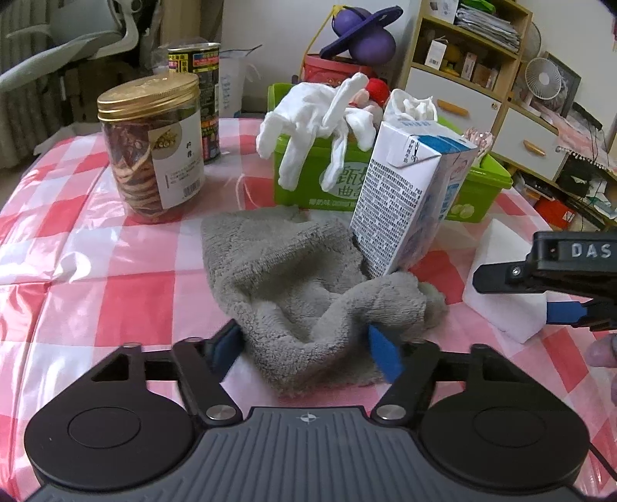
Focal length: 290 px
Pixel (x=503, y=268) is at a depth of 0.137 m.
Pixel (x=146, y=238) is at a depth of 0.200 m.
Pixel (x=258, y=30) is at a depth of 0.939 m.
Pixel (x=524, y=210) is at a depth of 0.335 m.
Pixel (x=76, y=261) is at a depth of 0.173 m.
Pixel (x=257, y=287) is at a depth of 0.164 m.
